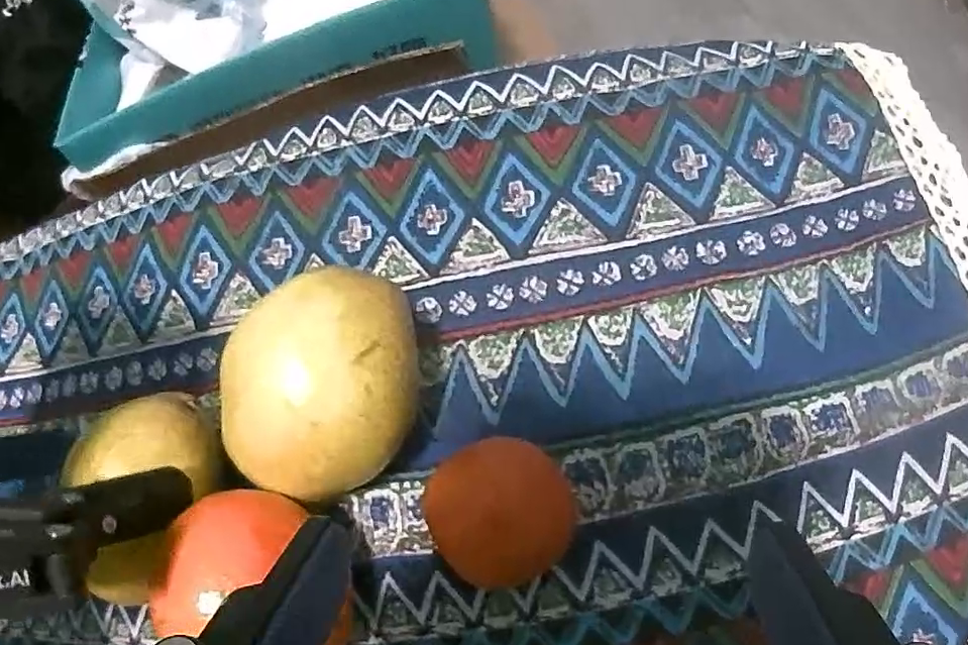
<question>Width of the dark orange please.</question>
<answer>45 mm</answer>
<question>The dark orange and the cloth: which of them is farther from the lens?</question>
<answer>The cloth</answer>
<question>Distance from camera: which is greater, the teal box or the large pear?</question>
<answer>The teal box</answer>
